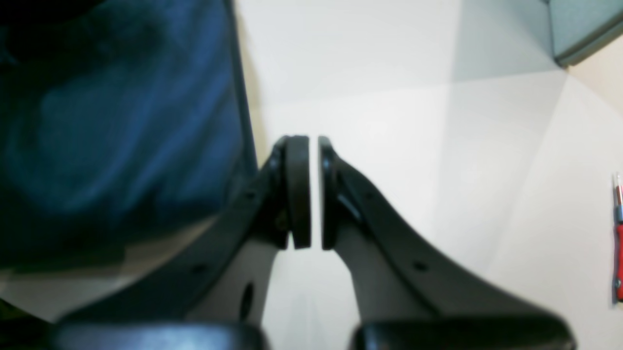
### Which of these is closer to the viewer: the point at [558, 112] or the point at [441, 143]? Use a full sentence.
When the point at [558, 112] and the point at [441, 143] are compared by distance to the camera, the closer is the point at [441, 143].

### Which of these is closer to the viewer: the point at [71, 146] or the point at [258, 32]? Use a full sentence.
When the point at [71, 146] and the point at [258, 32] are compared by distance to the camera, the closer is the point at [71, 146].

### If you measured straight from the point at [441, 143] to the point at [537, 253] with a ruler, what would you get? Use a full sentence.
Taking depth into account, the point at [441, 143] and the point at [537, 253] are 13.6 centimetres apart.

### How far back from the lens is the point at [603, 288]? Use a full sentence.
The point at [603, 288] has a depth from the camera of 25.4 centimetres.

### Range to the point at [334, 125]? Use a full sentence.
The z-distance from the camera to the point at [334, 125] is 23.5 centimetres.

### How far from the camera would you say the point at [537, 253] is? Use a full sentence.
The estimated depth of the point at [537, 253] from the camera is 24.7 centimetres.

